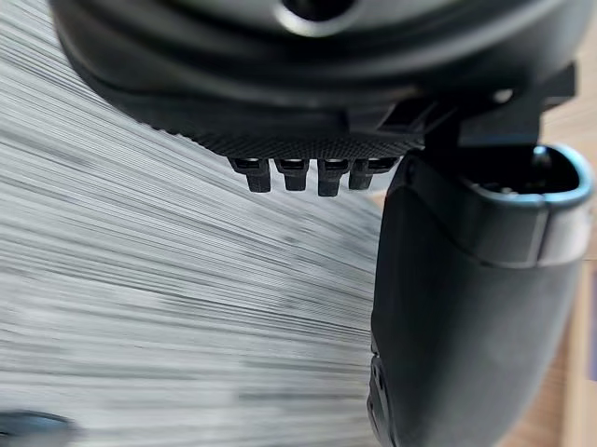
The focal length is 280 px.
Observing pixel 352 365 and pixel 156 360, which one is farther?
pixel 352 365

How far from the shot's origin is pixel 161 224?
55.6cm

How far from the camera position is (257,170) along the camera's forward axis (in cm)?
12.3

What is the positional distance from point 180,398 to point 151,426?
64mm

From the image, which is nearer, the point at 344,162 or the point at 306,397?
the point at 344,162

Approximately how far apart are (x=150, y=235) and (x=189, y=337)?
0.224 meters

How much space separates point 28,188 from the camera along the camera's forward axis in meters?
0.439

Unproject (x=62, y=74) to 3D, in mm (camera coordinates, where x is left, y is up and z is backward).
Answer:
(429, 279, -472)

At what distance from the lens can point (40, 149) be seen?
0.450m

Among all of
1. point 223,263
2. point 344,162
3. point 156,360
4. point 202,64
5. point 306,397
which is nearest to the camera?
point 202,64

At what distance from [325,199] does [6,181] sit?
25.83 inches

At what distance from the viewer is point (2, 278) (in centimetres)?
41.6

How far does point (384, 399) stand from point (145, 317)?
582 mm

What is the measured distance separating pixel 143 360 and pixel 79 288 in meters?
0.173

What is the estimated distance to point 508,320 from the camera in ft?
0.146

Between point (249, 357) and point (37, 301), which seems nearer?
point (37, 301)

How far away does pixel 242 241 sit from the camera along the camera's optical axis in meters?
0.660

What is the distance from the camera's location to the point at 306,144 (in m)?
0.065

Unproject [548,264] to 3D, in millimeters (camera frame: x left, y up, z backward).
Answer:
(-35, -4, -41)

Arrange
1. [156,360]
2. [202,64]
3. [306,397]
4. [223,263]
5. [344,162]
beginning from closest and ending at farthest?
1. [202,64]
2. [344,162]
3. [156,360]
4. [223,263]
5. [306,397]

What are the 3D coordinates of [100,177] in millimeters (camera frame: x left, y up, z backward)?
(378, 107, -499)

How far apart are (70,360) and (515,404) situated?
627mm

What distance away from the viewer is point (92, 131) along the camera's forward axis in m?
0.495
